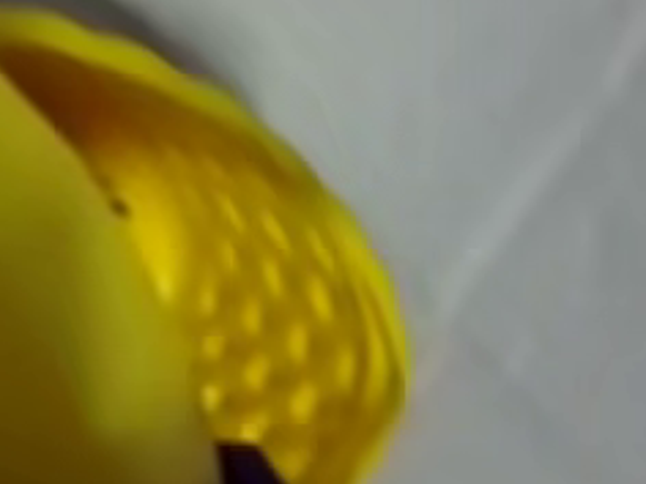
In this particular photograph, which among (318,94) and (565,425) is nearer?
(318,94)

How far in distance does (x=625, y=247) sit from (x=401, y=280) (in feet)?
0.373

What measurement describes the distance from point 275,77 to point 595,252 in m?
0.166

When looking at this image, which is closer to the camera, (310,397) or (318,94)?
(310,397)

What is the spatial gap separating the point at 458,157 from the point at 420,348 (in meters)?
0.073

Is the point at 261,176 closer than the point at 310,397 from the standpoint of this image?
Yes

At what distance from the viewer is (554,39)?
394 mm

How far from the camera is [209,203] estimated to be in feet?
1.034

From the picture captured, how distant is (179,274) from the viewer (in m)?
0.336

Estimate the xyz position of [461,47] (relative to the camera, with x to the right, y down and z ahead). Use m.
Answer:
(0.050, -0.069, 0.376)

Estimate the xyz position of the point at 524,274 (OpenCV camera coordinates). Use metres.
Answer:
(0.080, 0.013, 0.417)

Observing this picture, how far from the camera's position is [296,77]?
348mm

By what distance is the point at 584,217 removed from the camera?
42.5 cm

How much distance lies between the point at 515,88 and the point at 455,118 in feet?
0.096

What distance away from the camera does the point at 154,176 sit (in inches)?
12.40

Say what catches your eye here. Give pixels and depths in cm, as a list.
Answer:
- yellow basket (275, 299): 31.2 cm

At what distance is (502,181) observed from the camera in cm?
40.0

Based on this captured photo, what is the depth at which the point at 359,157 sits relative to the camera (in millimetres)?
367
